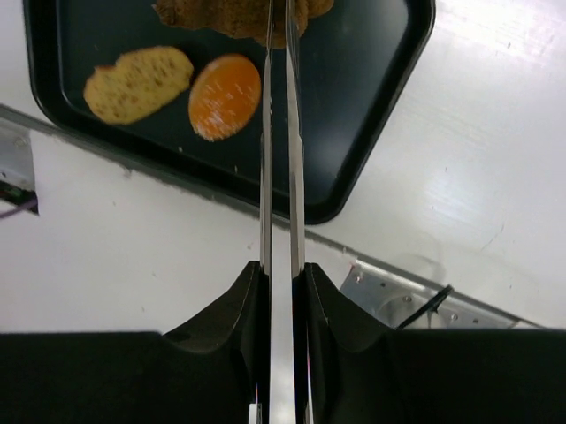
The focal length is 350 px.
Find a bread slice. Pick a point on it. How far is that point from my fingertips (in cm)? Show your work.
Where the fingertips would meet: pixel (282, 266), depth ≈ 14.9 cm
Bread slice: pixel (125, 92), depth ≈ 32.0 cm
Forward = object depth − fingertip depth = 32.0 − 14.9 = 17.1 cm
Right of the fingertips ≈ -15.0 cm
Down from the fingertips ≈ -13.7 cm
Distance = √(forward² + right² + down²) = √(17.1² + (-15.0)² + (-13.7)²) = 26.6 cm
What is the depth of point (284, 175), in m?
0.370
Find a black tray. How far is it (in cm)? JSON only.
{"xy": [360, 50], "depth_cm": 29.5}
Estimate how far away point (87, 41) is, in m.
0.337
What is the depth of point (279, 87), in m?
0.320
